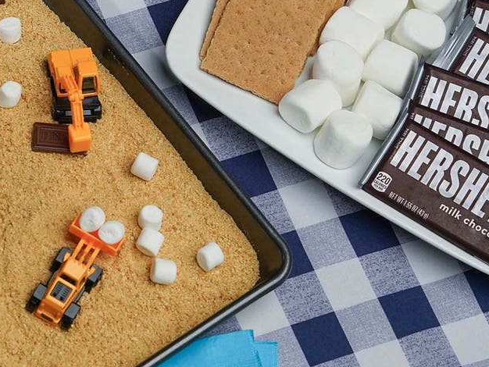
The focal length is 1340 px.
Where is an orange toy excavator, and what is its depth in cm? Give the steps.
Position in the image: (75, 94)
Opposite edges: (70, 49), (80, 151)
Size in pixels = sqrt((80 - 70)^2 + (151 - 49)^2) = 102 px
Actual size: about 6.4 cm
Depth = focal length * actual size / size in pixels = 1340 * 6.4 / 102 = 84.1 cm
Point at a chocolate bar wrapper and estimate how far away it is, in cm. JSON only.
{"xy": [482, 212], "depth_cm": 85.1}
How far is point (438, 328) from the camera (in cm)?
87.6
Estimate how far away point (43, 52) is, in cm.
87.3
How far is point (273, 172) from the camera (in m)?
0.895
